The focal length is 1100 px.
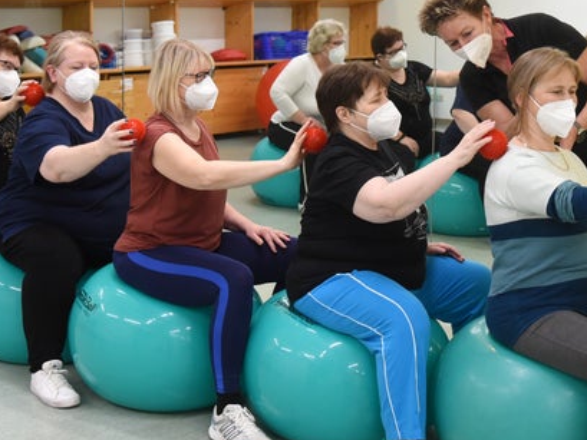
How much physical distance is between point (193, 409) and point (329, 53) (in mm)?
2143

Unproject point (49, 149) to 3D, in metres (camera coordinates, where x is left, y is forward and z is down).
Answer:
(0.75, 3.47, -0.22)

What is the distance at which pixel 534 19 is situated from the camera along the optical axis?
11.6 ft

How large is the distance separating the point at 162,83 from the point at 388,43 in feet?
6.47

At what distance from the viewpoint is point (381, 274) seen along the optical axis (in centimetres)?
301

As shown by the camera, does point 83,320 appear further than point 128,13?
No

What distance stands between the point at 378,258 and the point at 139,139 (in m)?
0.78

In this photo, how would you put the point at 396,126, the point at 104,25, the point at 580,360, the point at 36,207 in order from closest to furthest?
the point at 580,360, the point at 396,126, the point at 36,207, the point at 104,25

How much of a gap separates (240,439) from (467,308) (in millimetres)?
769

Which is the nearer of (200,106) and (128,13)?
(200,106)

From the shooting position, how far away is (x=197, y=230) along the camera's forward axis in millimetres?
3343

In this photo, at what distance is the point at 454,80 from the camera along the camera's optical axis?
514 centimetres

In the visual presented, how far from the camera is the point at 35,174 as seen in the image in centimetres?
354

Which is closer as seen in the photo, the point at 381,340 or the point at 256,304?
the point at 381,340

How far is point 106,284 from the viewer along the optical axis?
3.38m

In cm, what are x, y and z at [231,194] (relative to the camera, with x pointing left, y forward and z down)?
(37, 664, -15)

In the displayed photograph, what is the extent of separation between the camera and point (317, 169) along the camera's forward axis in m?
2.94

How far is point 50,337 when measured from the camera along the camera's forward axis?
11.7 feet

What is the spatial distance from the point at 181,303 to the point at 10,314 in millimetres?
781

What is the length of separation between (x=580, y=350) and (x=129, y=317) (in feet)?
4.52

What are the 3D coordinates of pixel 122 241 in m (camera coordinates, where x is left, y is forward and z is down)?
(0.51, 3.35, 0.06)

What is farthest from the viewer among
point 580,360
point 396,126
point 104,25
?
point 104,25

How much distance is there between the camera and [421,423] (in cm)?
279
